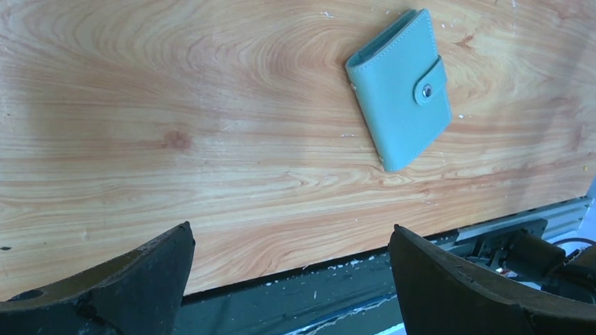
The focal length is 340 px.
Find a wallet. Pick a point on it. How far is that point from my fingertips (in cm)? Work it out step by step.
Where the fingertips would meet: at (291, 231), depth ≈ 14.9 cm
Wallet: at (395, 70), depth ≈ 24.0 cm
Ahead = object depth - fingertip depth = 24.0 - 14.9 = 9.1 cm
Right of the fingertips ≈ 7.3 cm
Down from the fingertips ≈ -10.4 cm
Total distance = sqrt(ahead^2 + right^2 + down^2) = sqrt(9.1^2 + 7.3^2 + (-10.4)^2) = 15.6 cm
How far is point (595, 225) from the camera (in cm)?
68.0
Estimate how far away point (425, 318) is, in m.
0.107
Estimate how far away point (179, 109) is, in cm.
19.4
